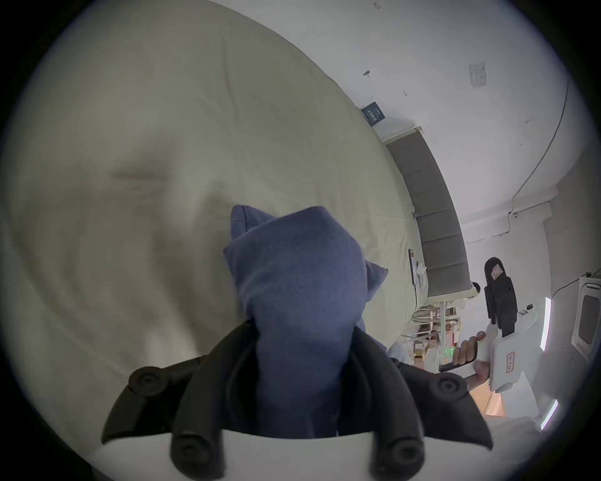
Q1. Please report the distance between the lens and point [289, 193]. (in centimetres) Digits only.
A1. 18.7

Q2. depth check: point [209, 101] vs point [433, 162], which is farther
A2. point [433, 162]

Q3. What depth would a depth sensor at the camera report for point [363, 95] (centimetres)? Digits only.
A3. 79.7

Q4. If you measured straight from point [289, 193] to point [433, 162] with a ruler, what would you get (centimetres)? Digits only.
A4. 121.9

